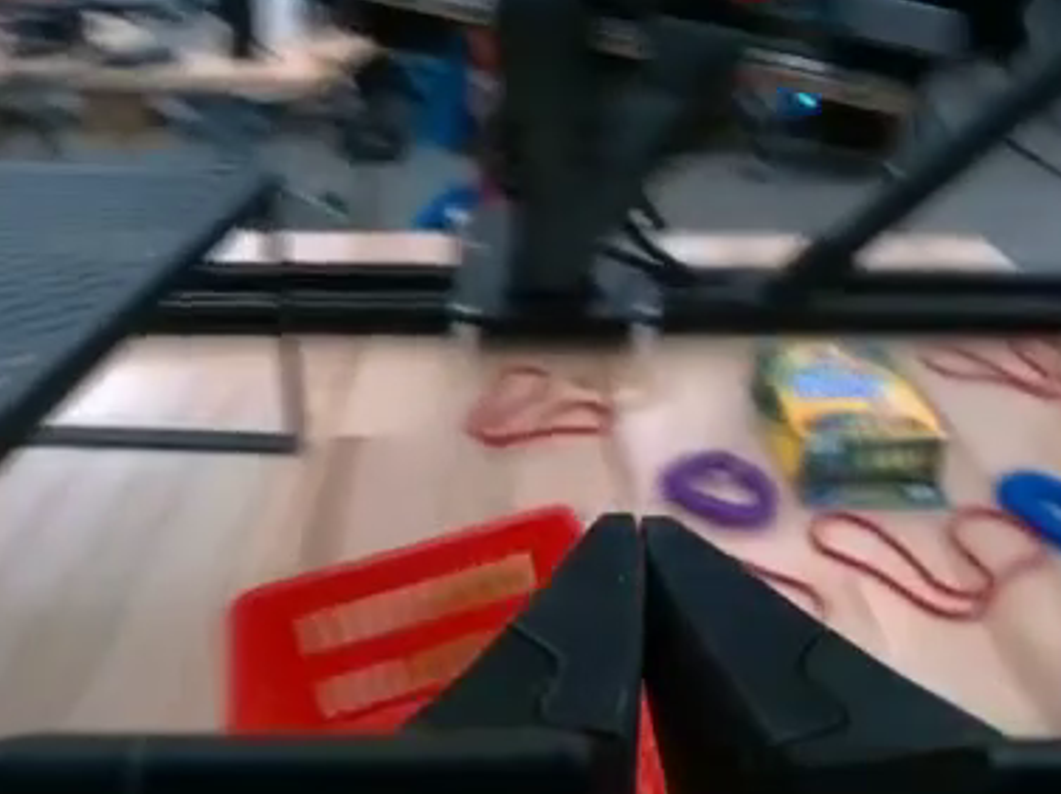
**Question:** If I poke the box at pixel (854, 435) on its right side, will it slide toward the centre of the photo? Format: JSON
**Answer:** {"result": "yes"}

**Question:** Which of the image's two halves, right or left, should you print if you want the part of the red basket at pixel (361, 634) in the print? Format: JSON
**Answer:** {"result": "left"}

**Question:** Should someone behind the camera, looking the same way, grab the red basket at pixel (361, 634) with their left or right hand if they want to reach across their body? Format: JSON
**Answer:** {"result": "right"}

